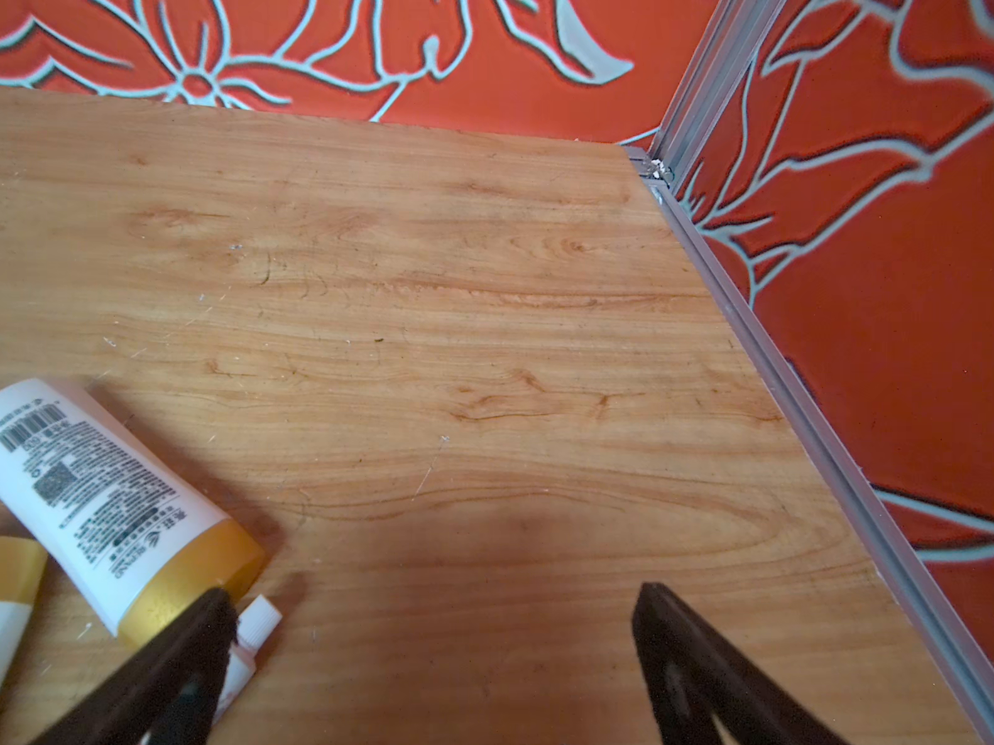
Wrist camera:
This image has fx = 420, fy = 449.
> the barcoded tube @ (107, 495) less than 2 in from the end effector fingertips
No
